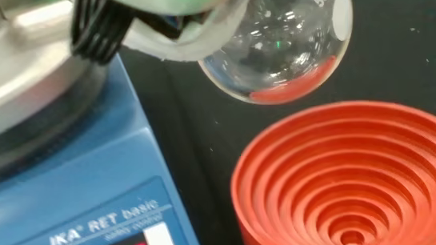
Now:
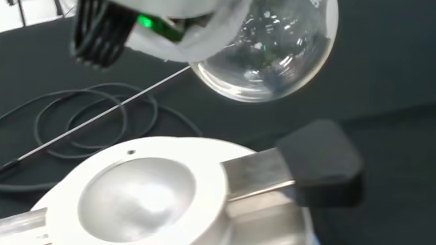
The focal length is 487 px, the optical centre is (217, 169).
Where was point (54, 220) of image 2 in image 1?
out of view
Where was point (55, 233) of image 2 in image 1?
out of view
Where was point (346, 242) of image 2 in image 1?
[186, 102]
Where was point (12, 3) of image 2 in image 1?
out of view
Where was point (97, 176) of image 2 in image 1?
out of view
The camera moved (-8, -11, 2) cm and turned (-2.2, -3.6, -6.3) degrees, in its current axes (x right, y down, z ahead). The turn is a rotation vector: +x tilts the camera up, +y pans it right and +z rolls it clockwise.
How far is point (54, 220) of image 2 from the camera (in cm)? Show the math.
Match in image 1: out of view, so can't triangulate
Estimated depth: about 20.4 cm
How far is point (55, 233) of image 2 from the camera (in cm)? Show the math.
Match in image 1: out of view, so can't triangulate
Estimated depth: about 19.9 cm
